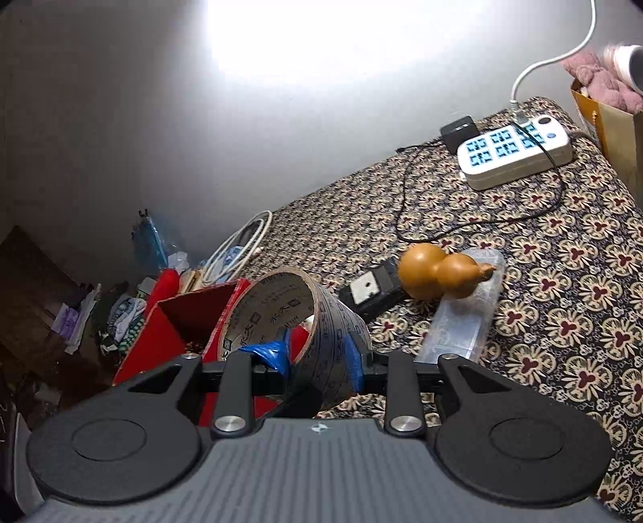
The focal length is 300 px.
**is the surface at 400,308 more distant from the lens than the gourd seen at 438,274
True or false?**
true

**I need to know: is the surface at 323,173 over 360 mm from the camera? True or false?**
true

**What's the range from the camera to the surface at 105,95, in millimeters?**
602 mm

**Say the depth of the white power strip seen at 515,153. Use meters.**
0.306 m

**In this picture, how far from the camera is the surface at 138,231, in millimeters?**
983 mm

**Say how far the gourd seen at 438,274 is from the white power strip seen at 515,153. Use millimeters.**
214 mm

